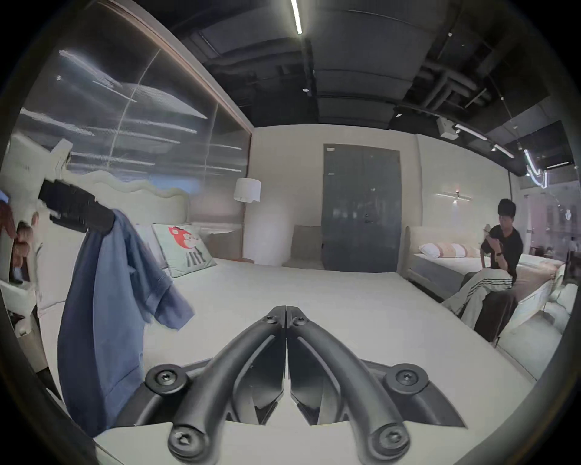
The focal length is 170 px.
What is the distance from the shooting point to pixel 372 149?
2.64 meters

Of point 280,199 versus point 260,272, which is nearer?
point 260,272

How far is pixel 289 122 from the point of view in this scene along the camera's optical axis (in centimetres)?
286.4

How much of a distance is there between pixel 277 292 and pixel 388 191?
8.968 ft

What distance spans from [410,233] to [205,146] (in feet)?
10.86

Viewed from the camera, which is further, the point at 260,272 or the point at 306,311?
the point at 260,272

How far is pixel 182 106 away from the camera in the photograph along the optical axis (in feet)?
4.13

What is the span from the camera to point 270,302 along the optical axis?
0.72 metres

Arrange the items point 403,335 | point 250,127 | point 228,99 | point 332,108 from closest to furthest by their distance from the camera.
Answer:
point 403,335 → point 228,99 → point 332,108 → point 250,127

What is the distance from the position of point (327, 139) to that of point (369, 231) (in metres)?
1.79

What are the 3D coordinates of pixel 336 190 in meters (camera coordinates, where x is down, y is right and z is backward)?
(-0.723, 0.775, -2.791)

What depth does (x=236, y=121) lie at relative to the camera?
7.892 feet

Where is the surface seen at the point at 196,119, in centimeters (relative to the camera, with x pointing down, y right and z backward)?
(-132.3, -109.3, -151.9)

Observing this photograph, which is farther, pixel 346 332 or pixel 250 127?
pixel 250 127

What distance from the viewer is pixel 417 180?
2.51m

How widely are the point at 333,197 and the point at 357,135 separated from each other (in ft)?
4.28

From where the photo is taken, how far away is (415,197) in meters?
2.54

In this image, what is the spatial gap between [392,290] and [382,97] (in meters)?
2.58

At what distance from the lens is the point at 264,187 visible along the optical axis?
9.755 feet

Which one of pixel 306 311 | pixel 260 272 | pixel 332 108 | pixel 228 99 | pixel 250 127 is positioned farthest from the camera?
pixel 250 127

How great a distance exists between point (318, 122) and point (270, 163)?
121.5cm

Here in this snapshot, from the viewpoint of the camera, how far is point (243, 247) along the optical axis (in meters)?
3.06

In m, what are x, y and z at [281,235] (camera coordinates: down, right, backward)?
(0.026, -0.159, -2.936)
